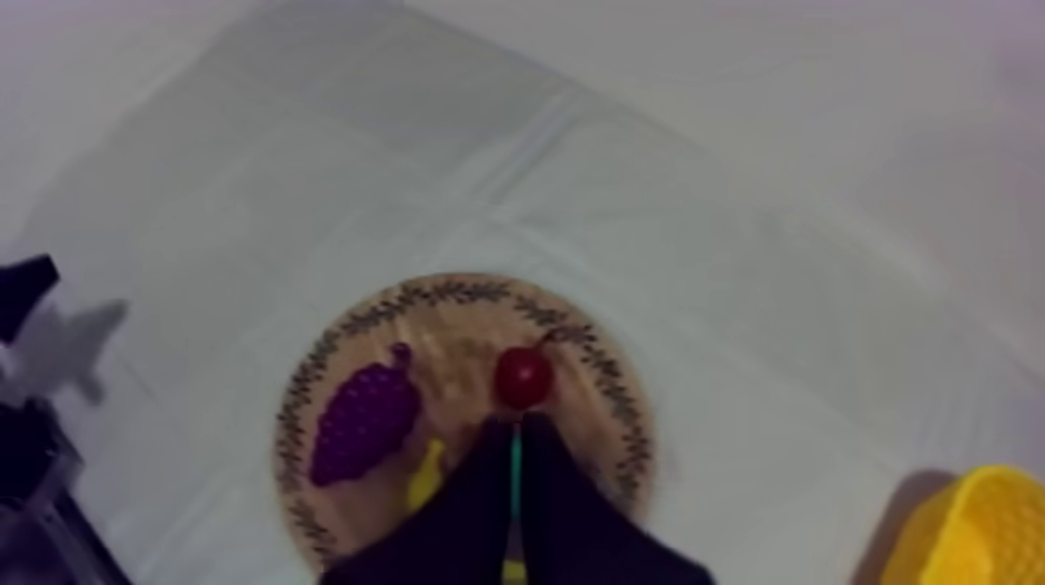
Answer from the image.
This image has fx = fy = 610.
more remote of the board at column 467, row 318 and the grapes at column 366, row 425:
board
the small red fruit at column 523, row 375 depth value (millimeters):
448
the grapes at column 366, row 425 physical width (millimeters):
63
